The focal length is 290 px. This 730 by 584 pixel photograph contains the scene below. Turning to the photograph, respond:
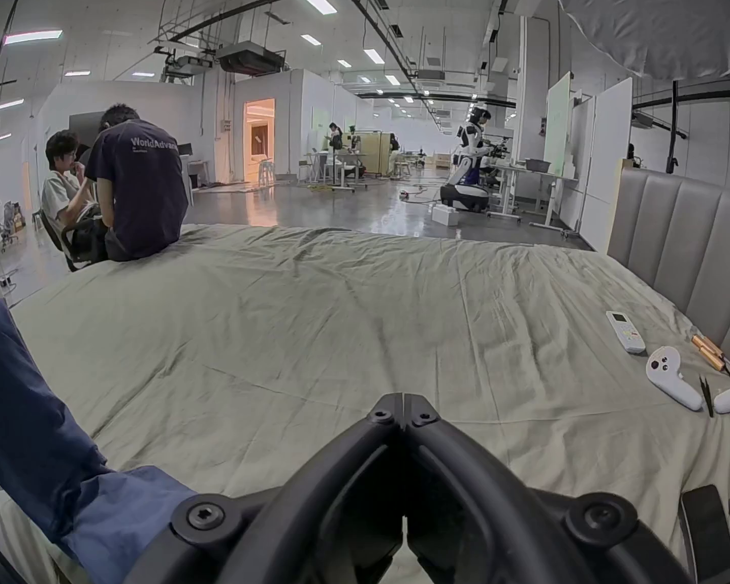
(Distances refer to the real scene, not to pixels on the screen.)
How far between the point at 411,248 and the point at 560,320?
50.2 cm

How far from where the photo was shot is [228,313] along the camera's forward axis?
52.5cm

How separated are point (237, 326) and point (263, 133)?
7714 millimetres

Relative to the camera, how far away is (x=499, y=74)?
507.3cm

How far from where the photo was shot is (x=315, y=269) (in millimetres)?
716

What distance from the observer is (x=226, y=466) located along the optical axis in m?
0.25

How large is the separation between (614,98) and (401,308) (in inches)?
120.20

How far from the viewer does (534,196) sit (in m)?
4.47

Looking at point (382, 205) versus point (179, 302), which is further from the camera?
point (382, 205)

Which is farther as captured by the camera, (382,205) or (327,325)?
(382,205)

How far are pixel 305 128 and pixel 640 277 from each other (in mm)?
7226

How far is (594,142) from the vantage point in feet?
7.12

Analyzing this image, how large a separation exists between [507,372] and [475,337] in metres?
0.09

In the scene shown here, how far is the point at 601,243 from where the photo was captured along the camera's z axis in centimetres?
208.0

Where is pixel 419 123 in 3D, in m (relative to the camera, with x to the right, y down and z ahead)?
(1.241, -4.119, 6.144)

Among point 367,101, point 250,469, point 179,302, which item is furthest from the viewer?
point 367,101

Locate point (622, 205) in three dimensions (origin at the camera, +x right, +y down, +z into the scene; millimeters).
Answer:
(879, -292, 690)

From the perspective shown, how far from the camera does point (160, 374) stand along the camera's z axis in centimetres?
36.4

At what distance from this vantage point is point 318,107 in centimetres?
636.3

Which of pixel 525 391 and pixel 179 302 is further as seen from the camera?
pixel 179 302

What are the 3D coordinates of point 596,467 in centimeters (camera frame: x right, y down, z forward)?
(24.7, 20.5, 21.1)

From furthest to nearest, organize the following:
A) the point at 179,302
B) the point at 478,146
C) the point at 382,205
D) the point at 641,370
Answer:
the point at 382,205, the point at 478,146, the point at 179,302, the point at 641,370

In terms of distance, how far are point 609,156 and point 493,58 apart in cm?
525.0
